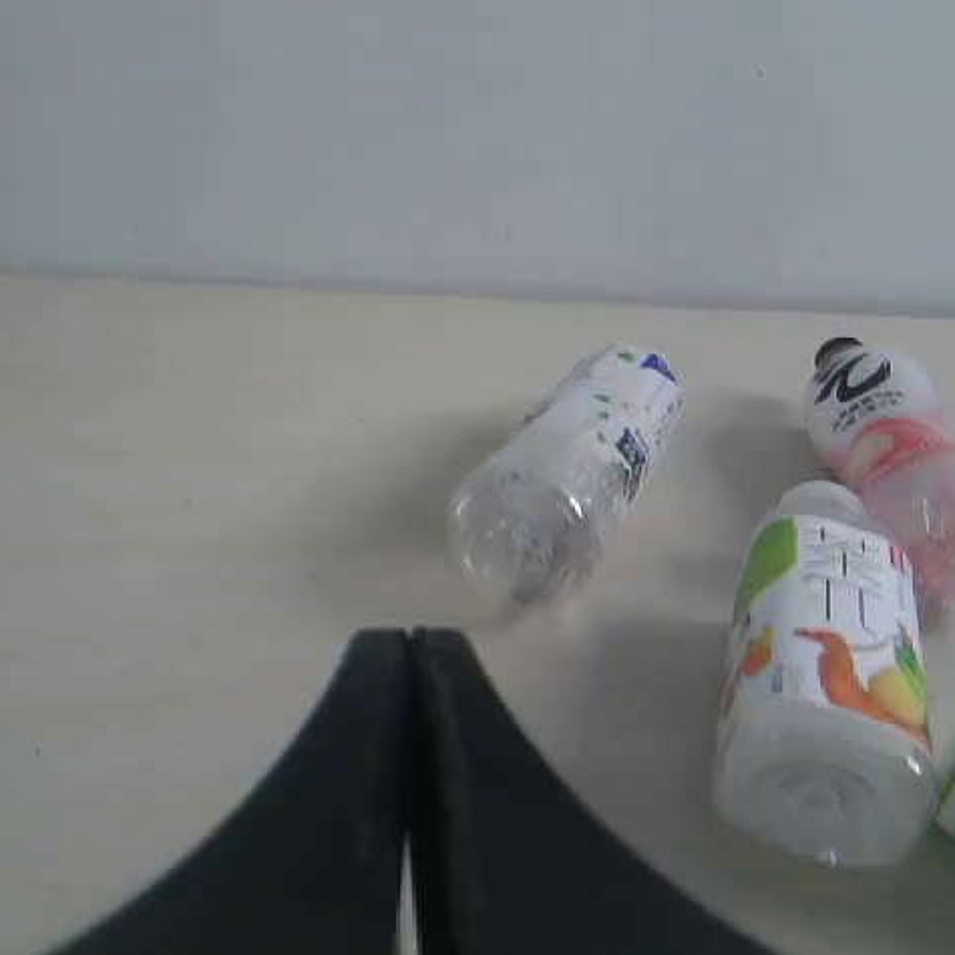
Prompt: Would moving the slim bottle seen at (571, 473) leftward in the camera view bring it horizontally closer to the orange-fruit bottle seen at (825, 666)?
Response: no

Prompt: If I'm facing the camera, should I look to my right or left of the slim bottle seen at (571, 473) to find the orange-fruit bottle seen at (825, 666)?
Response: left

